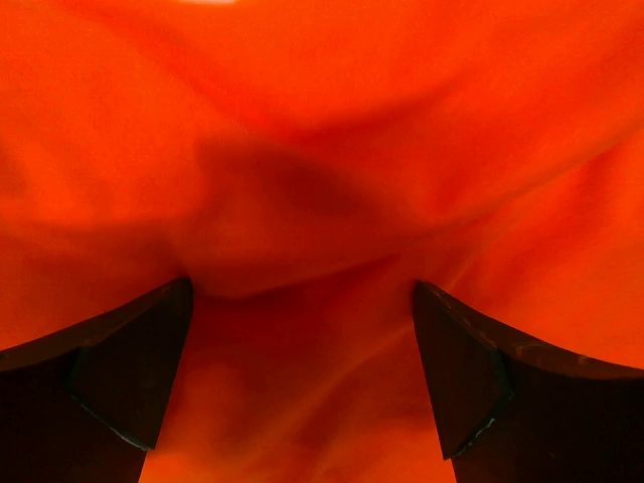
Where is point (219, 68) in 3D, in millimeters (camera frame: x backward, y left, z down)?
(-124, 30, -55)

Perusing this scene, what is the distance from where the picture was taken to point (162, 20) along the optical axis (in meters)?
0.118

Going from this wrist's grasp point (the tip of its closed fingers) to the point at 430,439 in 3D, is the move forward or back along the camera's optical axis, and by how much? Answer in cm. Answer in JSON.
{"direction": "forward", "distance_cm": 2.1}

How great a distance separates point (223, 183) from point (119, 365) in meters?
0.064

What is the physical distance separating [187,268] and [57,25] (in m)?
0.085

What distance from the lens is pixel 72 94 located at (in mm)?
124

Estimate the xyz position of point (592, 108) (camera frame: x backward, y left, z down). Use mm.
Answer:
(-132, -94, -46)

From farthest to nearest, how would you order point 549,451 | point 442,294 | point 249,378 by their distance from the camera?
point 249,378 > point 442,294 > point 549,451

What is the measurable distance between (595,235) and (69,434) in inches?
6.84

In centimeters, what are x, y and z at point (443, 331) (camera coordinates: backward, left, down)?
(-11.4, -3.7, 2.5)

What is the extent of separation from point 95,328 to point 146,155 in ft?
0.195

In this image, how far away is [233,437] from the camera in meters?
0.158

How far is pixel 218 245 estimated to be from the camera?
13.7 centimetres

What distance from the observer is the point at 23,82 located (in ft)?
0.401

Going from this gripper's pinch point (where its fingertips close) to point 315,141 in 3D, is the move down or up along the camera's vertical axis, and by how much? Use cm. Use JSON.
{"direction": "up", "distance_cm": 5.1}

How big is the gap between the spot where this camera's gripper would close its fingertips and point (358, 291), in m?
0.022

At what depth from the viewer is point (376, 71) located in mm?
125

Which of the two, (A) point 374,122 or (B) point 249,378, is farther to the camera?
(B) point 249,378

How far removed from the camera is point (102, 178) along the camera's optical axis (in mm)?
130

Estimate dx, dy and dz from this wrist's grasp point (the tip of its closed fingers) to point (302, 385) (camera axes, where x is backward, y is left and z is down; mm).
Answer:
(-7, -1, 39)

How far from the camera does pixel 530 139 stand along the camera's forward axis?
0.134 m

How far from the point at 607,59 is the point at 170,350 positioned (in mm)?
173

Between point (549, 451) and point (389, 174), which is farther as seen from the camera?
point (389, 174)

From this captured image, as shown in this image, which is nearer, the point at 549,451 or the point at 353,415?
the point at 549,451

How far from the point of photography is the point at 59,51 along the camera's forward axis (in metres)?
0.121

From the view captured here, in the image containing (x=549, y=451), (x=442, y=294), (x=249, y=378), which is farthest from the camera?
(x=249, y=378)
